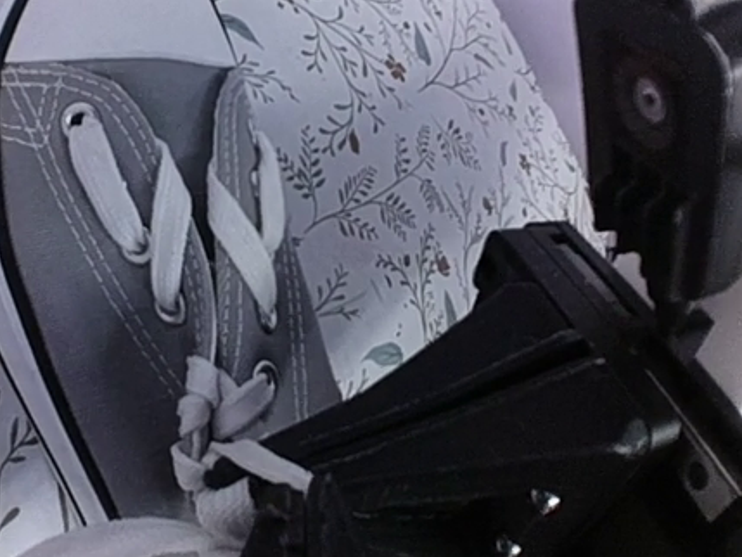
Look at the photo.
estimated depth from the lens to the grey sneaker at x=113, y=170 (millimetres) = 127
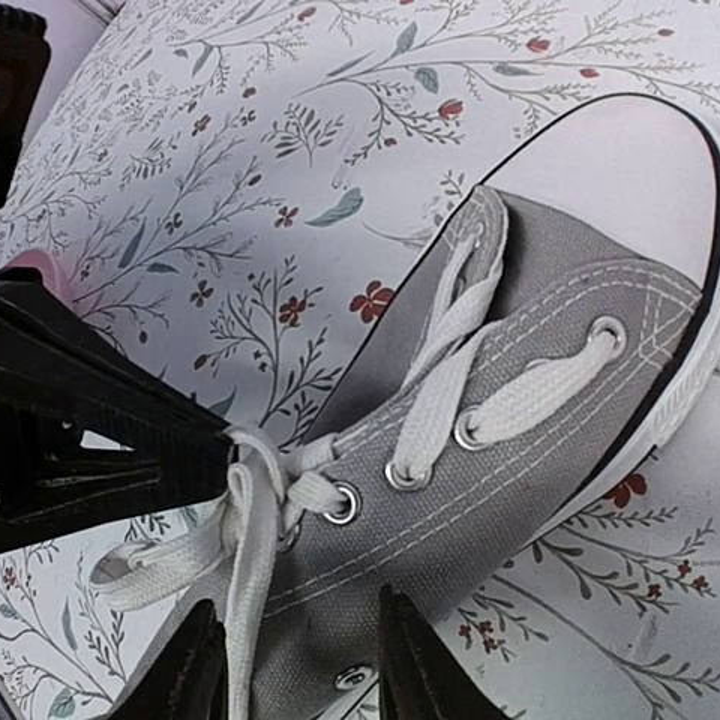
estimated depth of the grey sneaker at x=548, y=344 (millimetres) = 95
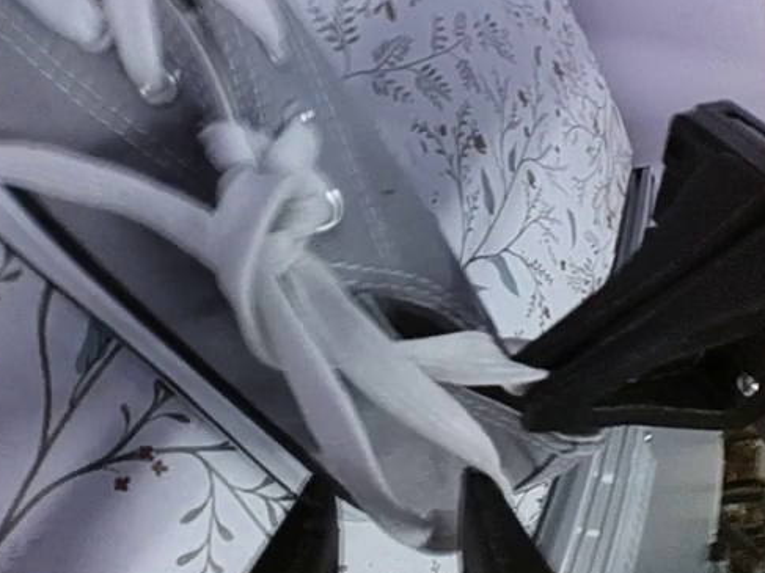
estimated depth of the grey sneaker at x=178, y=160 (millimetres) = 97
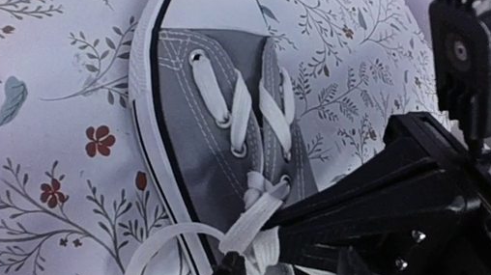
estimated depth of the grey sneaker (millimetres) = 154
